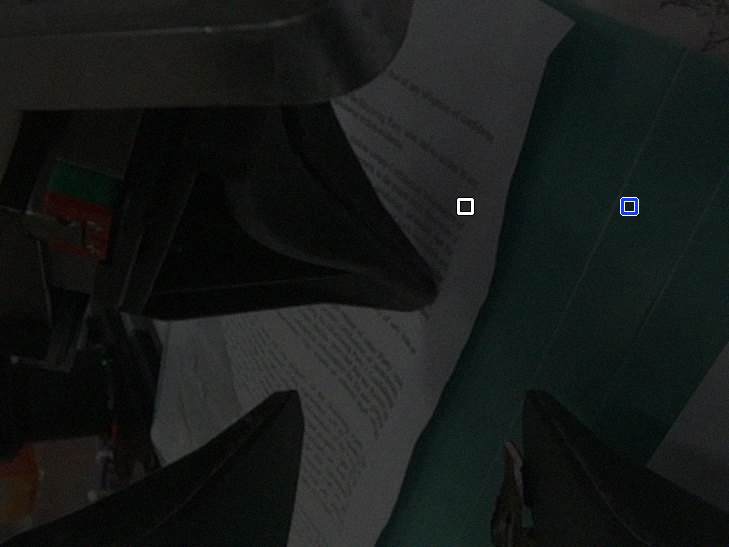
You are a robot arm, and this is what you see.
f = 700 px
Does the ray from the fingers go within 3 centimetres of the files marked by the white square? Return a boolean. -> true
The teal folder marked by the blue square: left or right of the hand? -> right
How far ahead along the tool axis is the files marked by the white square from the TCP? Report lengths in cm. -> 6.7 centimetres
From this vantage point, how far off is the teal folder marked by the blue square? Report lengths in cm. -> 15.1 centimetres
